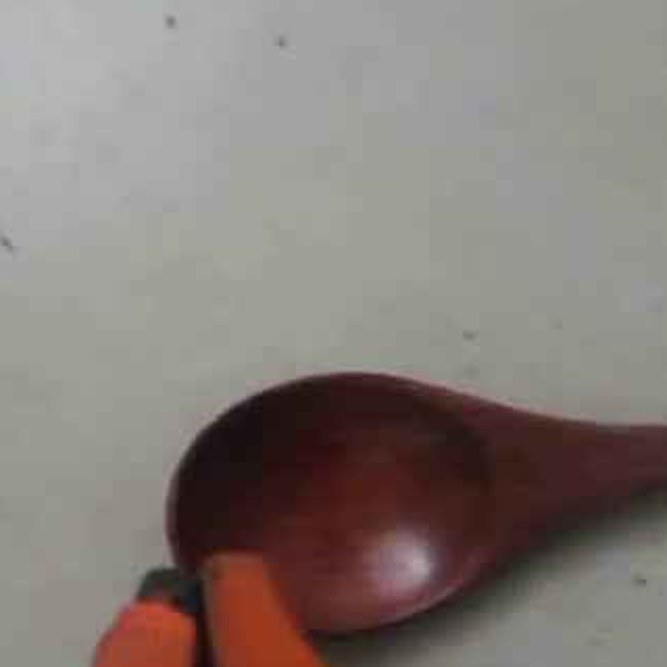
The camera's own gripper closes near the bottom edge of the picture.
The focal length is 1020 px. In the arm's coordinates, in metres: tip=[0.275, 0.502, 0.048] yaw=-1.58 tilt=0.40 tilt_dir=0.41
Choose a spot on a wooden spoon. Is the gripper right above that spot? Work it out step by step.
Wooden spoon: at (365, 490)
Spot straight below the gripper: (248, 574)
Offset right in the image ≈ 0.019 m
Offset up in the image ≈ 0.015 m
Image right, in the arm's axes = (cos(yaw), sin(yaw)) = (cos(-1.58), sin(-1.58)) = (-0.009, -1.000)
Image up, in the arm's axes = (-sin(yaw), cos(yaw)) = (1.000, -0.009)
Move = offset right × image right + offset up × image up = 0.019 × (-0.009, -1.000) + 0.015 × (1.000, -0.009) = (0.015, -0.019) m
New position = tip + move = (0.275, 0.502) + (0.015, -0.019) = (0.290, 0.483) m
Distance to move = √(0.015² + (-0.019)²) = 0.024 m
Lined up (within 0.02 m)? 0.024 ≥ 0.02, so no
